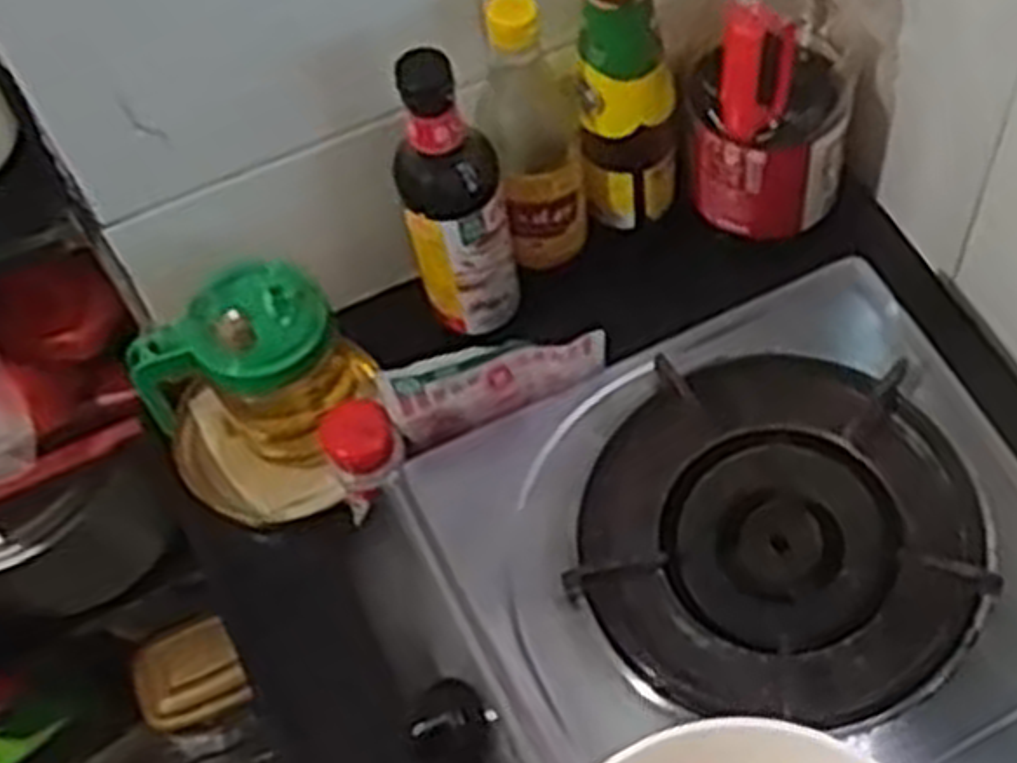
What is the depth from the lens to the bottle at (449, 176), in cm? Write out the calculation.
Edge pixels: (413, 49), (484, 339)
Physical size across the view ≈ 18.9 cm
Size in the image = √((484 − 413)² + (339 − 49)²) = 299 px
Focal length ≈ 1370 px
Distance = focal length × physical size / size in the image = 1370 × 18.9 / 299 = 86.6 cm
